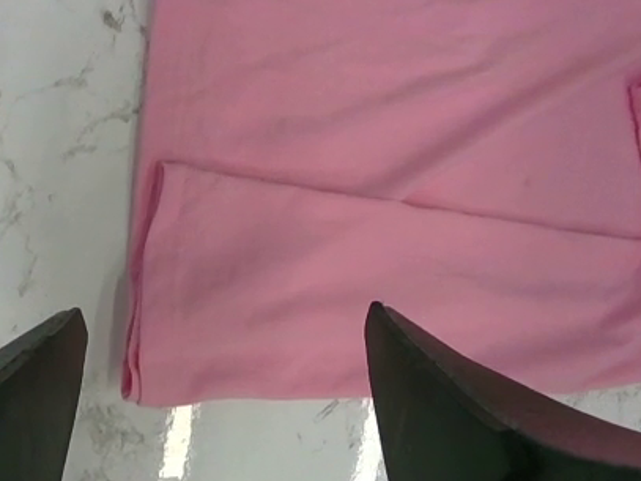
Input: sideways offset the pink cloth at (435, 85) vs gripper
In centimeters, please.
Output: 12.9 cm right
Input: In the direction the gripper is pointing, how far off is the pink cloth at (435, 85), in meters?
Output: About 0.235 m
